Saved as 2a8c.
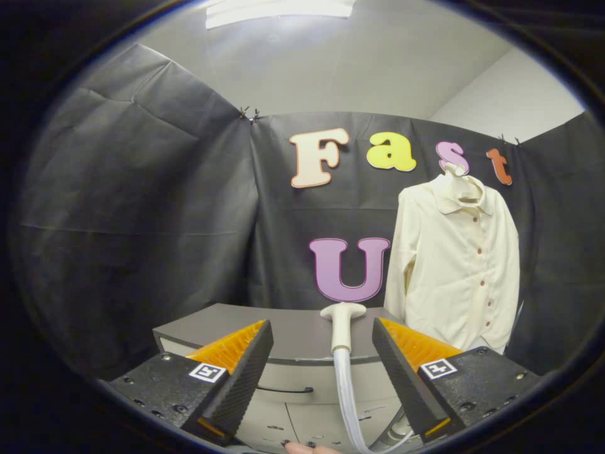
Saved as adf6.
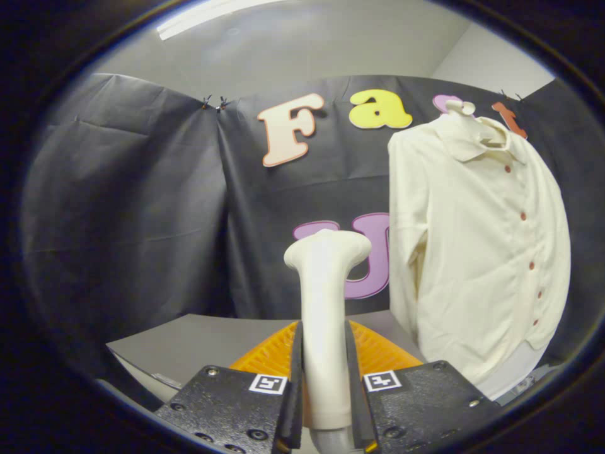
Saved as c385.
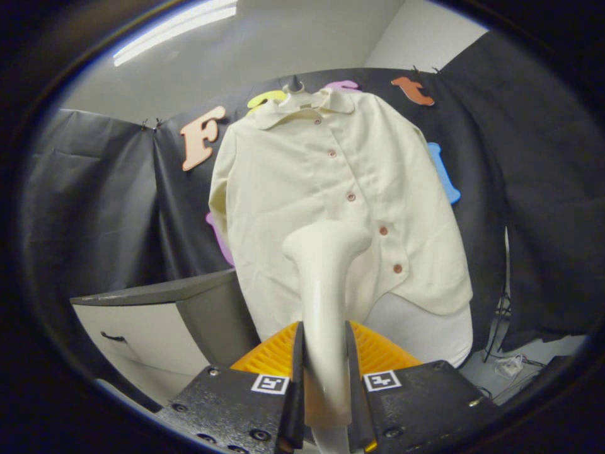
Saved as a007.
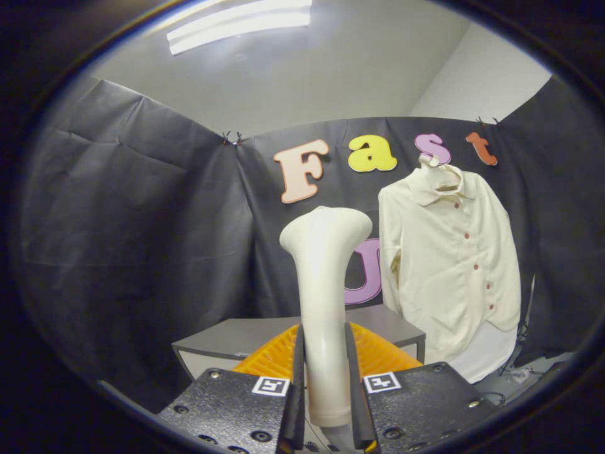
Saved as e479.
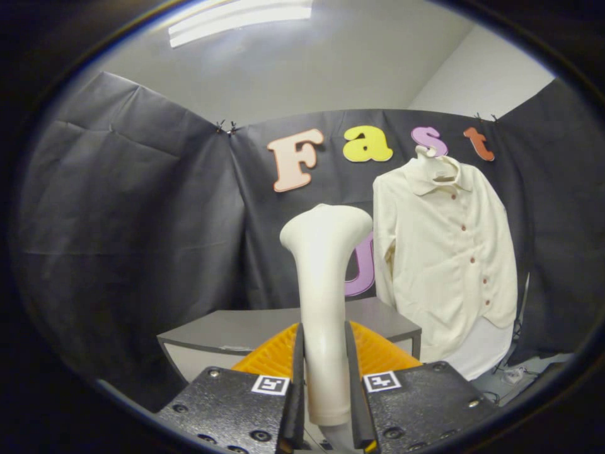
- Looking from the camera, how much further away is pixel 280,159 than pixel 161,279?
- 0.398 m
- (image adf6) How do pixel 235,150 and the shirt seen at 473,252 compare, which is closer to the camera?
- The shirt seen at 473,252
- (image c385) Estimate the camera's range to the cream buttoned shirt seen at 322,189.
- 0.351 m
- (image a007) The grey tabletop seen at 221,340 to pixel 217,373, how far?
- 0.399 m
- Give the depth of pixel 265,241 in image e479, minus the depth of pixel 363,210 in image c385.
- 0.516 m
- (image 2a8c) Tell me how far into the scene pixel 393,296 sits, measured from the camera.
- 0.455 m
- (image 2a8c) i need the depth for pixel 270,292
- 0.761 m
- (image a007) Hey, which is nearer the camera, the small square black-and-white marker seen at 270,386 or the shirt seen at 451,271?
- The small square black-and-white marker
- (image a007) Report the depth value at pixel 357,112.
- 2.218 m
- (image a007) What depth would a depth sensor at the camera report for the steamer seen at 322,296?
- 0.142 m
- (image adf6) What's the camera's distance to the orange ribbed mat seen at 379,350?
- 0.090 m
